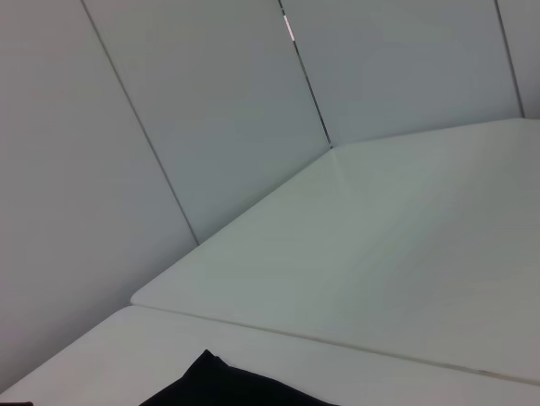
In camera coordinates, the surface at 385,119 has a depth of 111.2 cm.
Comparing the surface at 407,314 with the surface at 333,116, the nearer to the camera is the surface at 407,314.
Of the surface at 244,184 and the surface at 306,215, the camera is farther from the surface at 244,184.
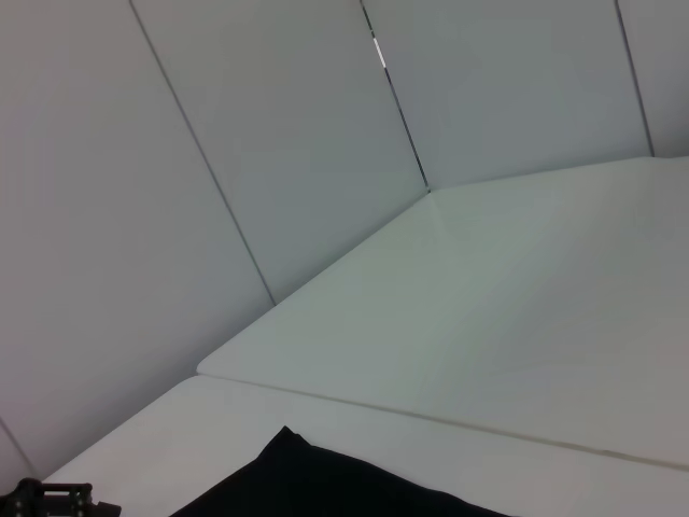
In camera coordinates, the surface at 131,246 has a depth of 87.9 cm.
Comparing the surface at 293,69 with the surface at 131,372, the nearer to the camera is the surface at 131,372.
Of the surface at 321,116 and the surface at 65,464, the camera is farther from the surface at 321,116.
